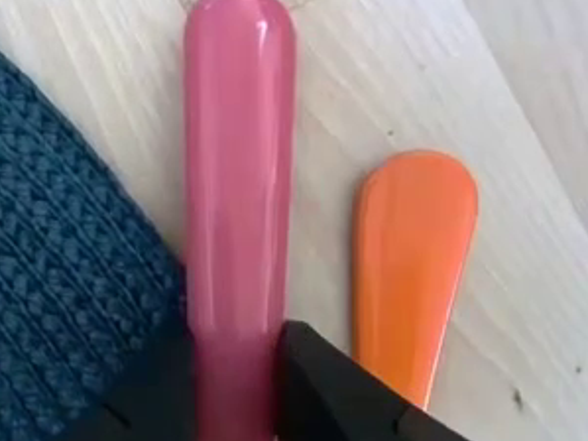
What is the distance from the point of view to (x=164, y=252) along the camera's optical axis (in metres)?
0.11

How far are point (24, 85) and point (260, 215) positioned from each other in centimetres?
4.6

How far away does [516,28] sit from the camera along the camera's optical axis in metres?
0.13

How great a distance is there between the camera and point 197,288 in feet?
0.32

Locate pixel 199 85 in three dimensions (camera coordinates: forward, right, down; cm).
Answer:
(9.4, -1.4, -2.0)

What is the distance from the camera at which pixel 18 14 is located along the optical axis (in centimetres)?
10.4

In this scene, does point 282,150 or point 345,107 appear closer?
point 282,150

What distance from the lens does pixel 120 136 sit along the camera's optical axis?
0.357 ft

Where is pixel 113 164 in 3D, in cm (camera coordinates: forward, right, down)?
(10.8, -3.2, -1.0)

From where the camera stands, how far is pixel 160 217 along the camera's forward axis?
0.11 metres

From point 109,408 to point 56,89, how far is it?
6.0 centimetres

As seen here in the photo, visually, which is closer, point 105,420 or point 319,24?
point 105,420

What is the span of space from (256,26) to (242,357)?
4.9 cm

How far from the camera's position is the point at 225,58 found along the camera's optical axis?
0.09 m

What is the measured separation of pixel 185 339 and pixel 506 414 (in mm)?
66

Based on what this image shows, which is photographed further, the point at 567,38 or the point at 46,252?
the point at 567,38

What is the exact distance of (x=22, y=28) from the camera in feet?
0.34
